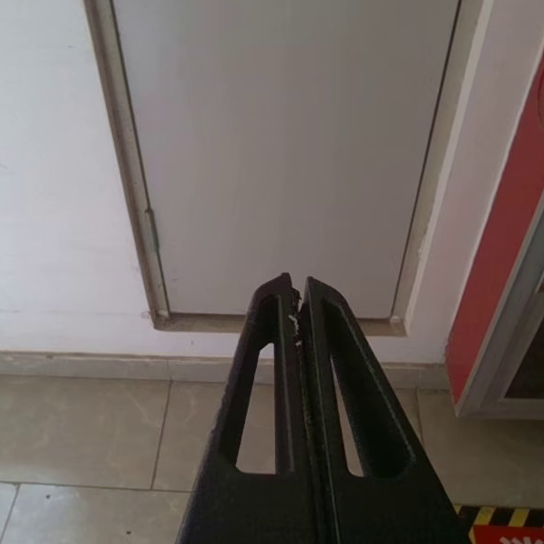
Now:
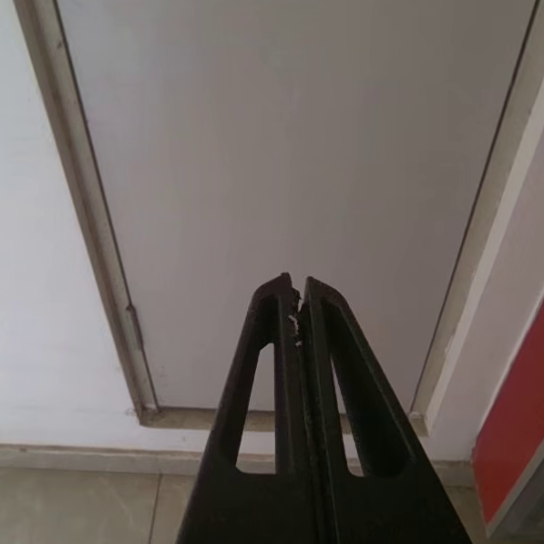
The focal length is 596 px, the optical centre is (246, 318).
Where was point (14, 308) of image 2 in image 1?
[50, 209]
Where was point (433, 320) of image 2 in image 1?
[406, 220]
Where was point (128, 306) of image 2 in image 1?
[147, 209]
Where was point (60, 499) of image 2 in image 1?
[82, 401]
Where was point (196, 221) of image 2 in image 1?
[206, 126]
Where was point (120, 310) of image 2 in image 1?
[140, 213]
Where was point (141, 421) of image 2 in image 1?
[155, 325]
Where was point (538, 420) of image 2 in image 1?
[492, 294]
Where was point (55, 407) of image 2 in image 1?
[80, 311]
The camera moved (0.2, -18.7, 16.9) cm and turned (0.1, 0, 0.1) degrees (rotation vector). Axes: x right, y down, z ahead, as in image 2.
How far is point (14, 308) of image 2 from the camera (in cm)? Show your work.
In image 1: (50, 209)
Lens distortion: small
Without the rotation = (50, 209) rotated by (-0.1, 0, -0.1) degrees = (50, 210)
Parallax in y = 210 - 308 = -98 px
Pixels from centre = 210 - 318 = -108 px
Depth = (focal length * move down - pixels from centre * move ahead) / parallax = (596 * (-18.7) - (-108) * 16.9) / (-98) = (-11145.2 - (-1825.2)) / (-98) = -9320 / (-98) = 95.1 cm
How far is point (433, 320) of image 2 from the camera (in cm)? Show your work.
In image 1: (406, 220)
Lens distortion: small
Without the rotation = (406, 220) rotated by (-0.1, 0, -0.1) degrees = (406, 221)
Parallax in y = 221 - 320 = -99 px
Pixels from centre = 221 - 318 = -97 px
Depth = (focal length * move down - pixels from centre * move ahead) / parallax = (596 * (-18.7) - (-97) * 16.9) / (-99) = (-11145.2 - (-1639.3)) / (-99) = -9505.9 / (-99) = 96.0 cm
